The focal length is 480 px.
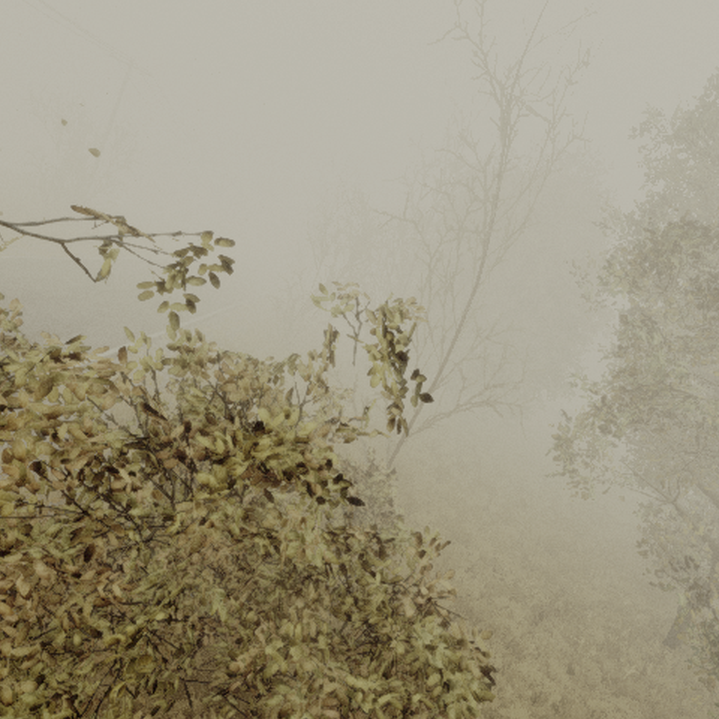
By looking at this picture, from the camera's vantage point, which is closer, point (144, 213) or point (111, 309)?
point (111, 309)

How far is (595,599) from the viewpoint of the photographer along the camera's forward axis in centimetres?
1285

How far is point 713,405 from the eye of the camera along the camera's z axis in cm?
962

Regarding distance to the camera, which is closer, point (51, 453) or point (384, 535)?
point (51, 453)

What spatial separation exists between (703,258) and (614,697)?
9.14 meters

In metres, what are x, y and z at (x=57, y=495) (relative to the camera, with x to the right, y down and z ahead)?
(-5.22, 2.34, 8.68)

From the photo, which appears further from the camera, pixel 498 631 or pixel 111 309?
pixel 111 309

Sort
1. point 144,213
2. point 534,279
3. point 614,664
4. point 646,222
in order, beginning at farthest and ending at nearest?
1. point 144,213
2. point 534,279
3. point 646,222
4. point 614,664

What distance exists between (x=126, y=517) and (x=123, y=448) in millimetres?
527

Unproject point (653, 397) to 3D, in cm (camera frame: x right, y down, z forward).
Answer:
(633, 81, 997)

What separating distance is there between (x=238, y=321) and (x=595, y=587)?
22.2m

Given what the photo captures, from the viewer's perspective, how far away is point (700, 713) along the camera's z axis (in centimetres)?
972

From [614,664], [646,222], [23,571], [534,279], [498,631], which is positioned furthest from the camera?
[534,279]

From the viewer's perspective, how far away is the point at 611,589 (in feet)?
47.0

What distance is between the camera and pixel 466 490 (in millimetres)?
16738

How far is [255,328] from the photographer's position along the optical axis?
27.4 m

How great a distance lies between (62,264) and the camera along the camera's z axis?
23056mm

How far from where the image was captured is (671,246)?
8394 mm

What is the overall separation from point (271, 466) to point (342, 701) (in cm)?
240

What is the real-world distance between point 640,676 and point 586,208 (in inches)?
1019

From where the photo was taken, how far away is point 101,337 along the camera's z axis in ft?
53.4

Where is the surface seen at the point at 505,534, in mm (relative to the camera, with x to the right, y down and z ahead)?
(4647, 5509, 15042)
